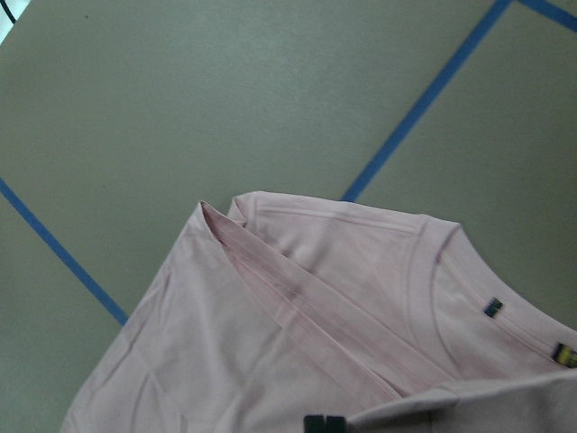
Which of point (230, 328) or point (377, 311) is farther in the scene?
point (230, 328)

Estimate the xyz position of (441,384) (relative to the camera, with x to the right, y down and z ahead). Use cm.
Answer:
(10.3, 11.5, 28.4)

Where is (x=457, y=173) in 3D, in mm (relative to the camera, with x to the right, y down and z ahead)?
(121, -30, 301)

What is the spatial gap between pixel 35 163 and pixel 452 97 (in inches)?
15.18

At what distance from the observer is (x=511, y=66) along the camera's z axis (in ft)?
0.987

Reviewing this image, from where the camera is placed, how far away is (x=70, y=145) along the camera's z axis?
401 millimetres

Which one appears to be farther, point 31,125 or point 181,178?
point 31,125

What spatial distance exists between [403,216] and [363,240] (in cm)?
3.4

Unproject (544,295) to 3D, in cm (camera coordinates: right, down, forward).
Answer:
(16.9, 5.3, 27.5)

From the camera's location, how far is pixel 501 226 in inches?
11.36

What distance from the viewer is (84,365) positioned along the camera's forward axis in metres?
0.364

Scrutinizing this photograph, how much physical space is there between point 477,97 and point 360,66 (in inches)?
3.61

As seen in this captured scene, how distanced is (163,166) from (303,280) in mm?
161

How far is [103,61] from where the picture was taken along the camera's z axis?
40.5 centimetres

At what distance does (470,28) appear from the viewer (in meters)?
0.313

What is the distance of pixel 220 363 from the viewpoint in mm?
330

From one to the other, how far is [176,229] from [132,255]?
48 mm

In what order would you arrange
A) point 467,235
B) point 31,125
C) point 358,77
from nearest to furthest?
point 467,235
point 358,77
point 31,125

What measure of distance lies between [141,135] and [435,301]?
11.27 inches

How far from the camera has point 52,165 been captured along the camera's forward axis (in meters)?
0.403

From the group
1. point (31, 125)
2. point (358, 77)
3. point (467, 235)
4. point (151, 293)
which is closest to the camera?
point (467, 235)

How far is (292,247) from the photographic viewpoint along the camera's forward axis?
0.327 metres

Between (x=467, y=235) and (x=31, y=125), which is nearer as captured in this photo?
(x=467, y=235)
